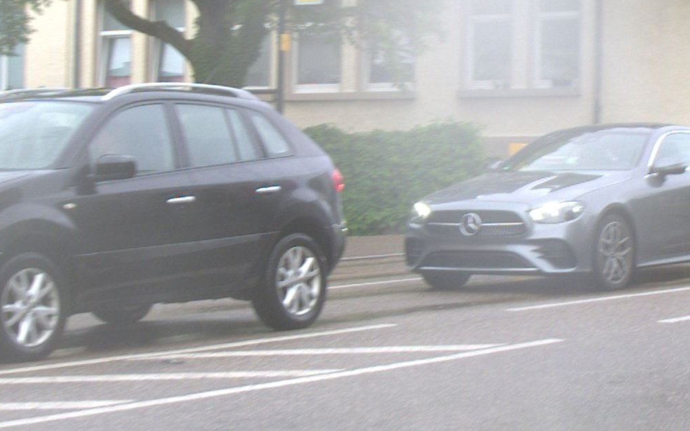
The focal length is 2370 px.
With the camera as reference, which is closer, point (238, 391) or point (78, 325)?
point (238, 391)

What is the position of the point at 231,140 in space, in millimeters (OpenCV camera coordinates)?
(-787, -520, 16511)

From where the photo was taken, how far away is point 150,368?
44.5 feet

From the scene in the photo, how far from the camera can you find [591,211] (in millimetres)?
19860

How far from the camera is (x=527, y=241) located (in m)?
19.8

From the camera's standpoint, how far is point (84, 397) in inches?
471

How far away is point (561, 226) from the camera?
19715 mm

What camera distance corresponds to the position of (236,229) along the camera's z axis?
51.5 ft

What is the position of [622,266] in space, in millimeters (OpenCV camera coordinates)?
(2325, 427, 19983)

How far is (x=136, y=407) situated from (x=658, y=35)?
28.9 meters

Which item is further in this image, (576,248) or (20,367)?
(576,248)

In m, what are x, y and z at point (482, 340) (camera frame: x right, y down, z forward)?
(0.87, 0.79, 15.09)

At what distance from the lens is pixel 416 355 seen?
1430 centimetres

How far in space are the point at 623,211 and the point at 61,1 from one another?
29.2m

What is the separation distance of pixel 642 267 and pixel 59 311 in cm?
724

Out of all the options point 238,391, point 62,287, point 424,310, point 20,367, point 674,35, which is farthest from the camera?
point 674,35

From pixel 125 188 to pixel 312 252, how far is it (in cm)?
200

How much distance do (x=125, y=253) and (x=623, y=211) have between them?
645 centimetres

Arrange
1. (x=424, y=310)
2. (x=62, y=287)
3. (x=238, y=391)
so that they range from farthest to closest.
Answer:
(x=424, y=310)
(x=62, y=287)
(x=238, y=391)

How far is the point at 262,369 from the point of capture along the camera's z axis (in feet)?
43.9

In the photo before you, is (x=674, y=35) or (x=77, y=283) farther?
(x=674, y=35)

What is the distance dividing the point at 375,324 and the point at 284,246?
0.81 meters

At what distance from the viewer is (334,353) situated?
1410 centimetres
